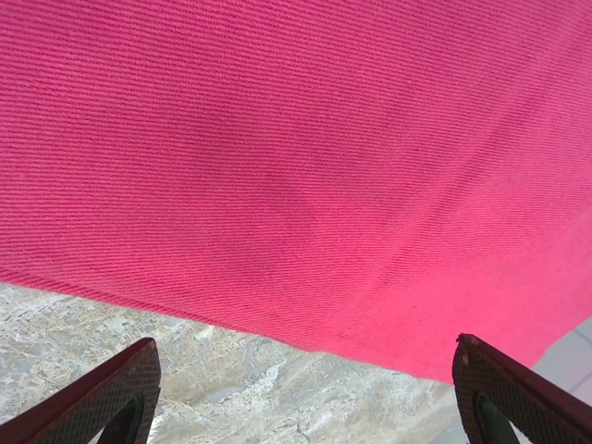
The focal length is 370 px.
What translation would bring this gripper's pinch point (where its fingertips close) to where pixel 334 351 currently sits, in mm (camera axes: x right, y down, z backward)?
(17, 34, -99)

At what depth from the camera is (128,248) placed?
12.0cm

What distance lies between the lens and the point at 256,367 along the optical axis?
0.18 meters

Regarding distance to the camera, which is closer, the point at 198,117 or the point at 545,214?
the point at 198,117

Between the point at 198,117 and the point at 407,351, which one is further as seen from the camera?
the point at 407,351

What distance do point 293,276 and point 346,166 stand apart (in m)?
0.05

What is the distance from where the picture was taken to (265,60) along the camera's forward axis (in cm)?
10.5

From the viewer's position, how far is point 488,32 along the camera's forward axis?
5.12 inches

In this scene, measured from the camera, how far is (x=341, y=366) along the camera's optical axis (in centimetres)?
20.7

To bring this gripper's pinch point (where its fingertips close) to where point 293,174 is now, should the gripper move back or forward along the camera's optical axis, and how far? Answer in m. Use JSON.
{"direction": "forward", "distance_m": 0.034}

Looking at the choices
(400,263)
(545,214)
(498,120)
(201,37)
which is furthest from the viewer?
(545,214)

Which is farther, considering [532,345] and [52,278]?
[532,345]

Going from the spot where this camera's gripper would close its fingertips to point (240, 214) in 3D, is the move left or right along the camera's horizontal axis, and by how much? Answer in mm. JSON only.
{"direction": "left", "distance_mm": 23}

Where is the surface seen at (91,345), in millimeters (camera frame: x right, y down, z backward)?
(-78, 46, -134)

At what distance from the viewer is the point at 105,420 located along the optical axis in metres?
0.07

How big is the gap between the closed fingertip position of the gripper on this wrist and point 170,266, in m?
0.06

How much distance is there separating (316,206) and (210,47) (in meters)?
0.07

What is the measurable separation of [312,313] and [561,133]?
0.15 metres

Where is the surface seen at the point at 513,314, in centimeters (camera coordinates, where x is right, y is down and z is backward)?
(15.0, 6.4, -25.4)

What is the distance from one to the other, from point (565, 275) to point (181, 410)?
0.860 ft

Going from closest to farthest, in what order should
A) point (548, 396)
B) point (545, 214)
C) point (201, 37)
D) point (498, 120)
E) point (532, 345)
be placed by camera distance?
point (548, 396), point (201, 37), point (498, 120), point (545, 214), point (532, 345)

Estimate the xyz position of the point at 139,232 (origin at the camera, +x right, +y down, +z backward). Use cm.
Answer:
(-5.3, 0.3, -11.9)

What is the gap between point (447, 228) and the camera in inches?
6.98

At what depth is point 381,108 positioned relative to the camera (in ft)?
0.42

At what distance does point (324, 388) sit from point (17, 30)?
0.677ft

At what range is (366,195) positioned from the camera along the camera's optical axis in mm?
148

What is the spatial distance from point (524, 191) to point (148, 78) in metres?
0.18
